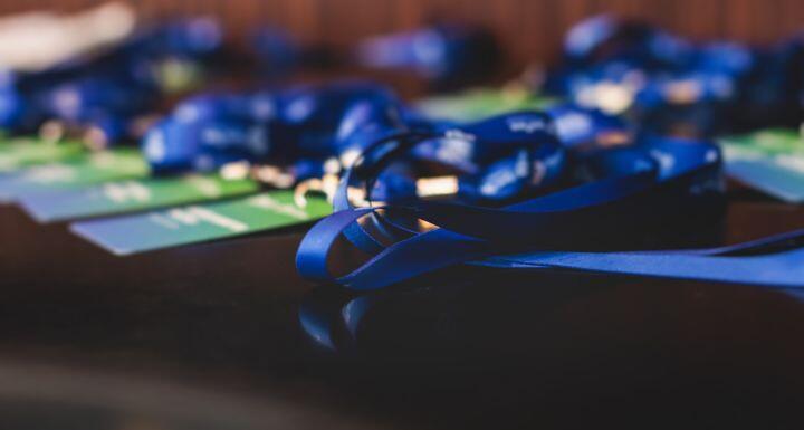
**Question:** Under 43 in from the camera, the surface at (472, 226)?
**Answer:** Yes

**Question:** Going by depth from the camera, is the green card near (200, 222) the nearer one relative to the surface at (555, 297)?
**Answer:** No

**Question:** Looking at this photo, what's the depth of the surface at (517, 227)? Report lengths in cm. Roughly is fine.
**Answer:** 64 cm

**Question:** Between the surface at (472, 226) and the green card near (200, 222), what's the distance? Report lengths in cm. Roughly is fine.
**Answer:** 15 cm

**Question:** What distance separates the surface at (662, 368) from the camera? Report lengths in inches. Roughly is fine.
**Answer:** 20 in

